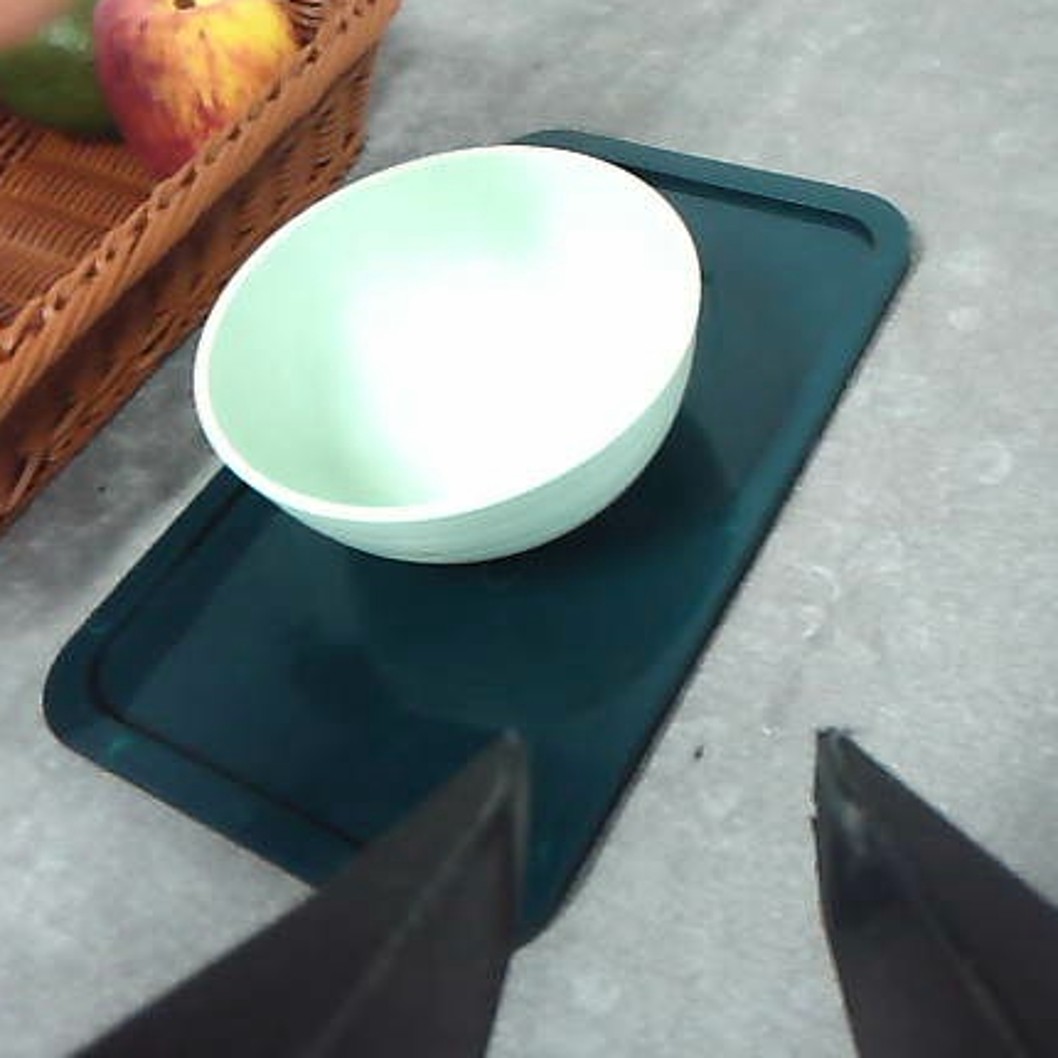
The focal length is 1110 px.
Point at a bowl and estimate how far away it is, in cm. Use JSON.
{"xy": [444, 360], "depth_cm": 34.2}
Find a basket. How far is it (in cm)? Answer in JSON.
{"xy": [94, 262], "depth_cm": 32.9}
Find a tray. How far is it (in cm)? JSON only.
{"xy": [281, 680], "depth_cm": 30.2}
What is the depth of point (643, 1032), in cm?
24.3
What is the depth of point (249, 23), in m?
0.382
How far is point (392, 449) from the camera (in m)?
0.330
